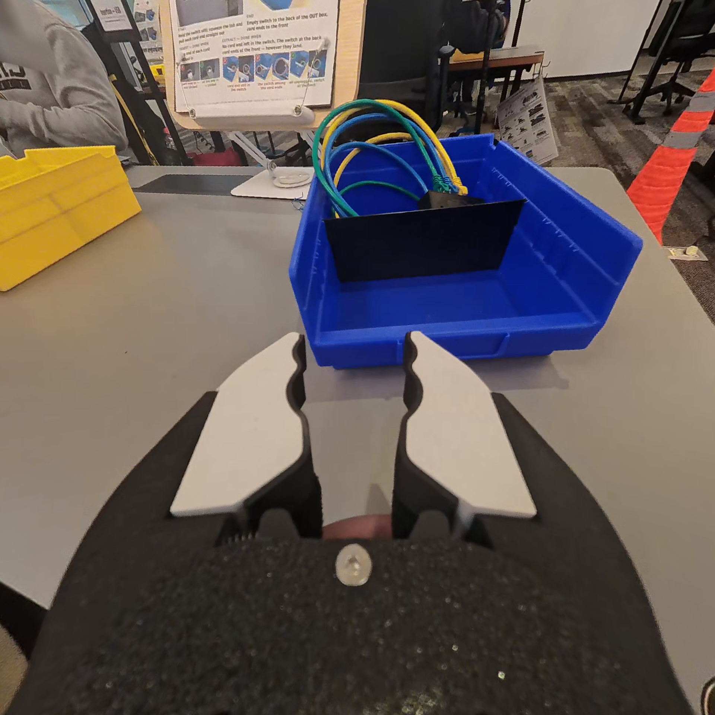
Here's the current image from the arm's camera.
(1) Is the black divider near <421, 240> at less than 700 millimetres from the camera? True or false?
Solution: True.
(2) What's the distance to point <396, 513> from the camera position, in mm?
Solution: 181
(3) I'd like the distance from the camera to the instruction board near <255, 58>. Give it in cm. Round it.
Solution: 44
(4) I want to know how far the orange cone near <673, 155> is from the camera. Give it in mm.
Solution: 1243
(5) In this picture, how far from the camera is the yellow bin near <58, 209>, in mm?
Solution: 444
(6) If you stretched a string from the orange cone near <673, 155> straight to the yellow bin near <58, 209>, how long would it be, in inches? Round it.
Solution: 80
